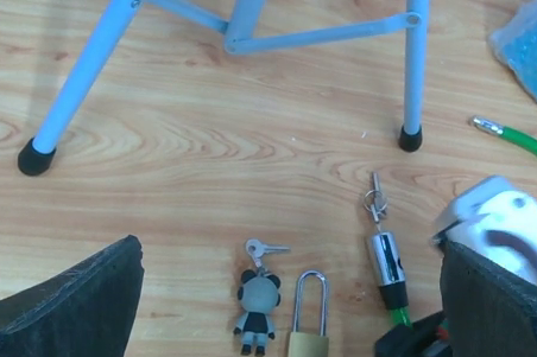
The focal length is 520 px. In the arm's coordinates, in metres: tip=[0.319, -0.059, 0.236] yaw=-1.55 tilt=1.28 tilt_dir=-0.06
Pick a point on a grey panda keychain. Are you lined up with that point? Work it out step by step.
Grey panda keychain: at (259, 282)
Where the gripper would land if lowered straight down: (196, 333)
Error right in the image: about 0.040 m
Error up in the image: about 0.034 m
Image right, in the arm's axes = (cos(yaw), sin(yaw)) = (cos(-1.55), sin(-1.55)) = (0.021, -1.000)
Image up, in the arm's axes = (-sin(yaw), cos(yaw)) = (1.000, 0.021)
Move = error right * image right + error up * image up = 0.040 * (0.021, -1.000) + 0.034 * (1.000, 0.021) = (0.035, -0.039) m
New position = tip + move = (0.319, -0.059) + (0.035, -0.039) = (0.354, -0.098) m
Length of the move = sqrt(0.035^2 + (-0.039)^2) = 0.052 m
Lined up (within 0.02 m)? 0.052 >= 0.02, so no
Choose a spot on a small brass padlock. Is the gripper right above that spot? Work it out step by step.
Small brass padlock: at (305, 344)
Where the gripper would land if lowered straight down: (196, 333)
Error right in the image: about 0.076 m
Error up in the image: about -0.006 m
Image right, in the arm's axes = (cos(yaw), sin(yaw)) = (cos(-1.55), sin(-1.55)) = (0.021, -1.000)
Image up, in the arm's axes = (-sin(yaw), cos(yaw)) = (1.000, 0.021)
Move = error right * image right + error up * image up = 0.076 * (0.021, -1.000) + (-0.006) * (1.000, 0.021) = (-0.004, -0.076) m
New position = tip + move = (0.319, -0.059) + (-0.004, -0.076) = (0.315, -0.135) m
Length of the move = sqrt((-0.004)^2 + (-0.076)^2) = 0.076 m
Lined up (within 0.02 m)? 0.076 >= 0.02, so no
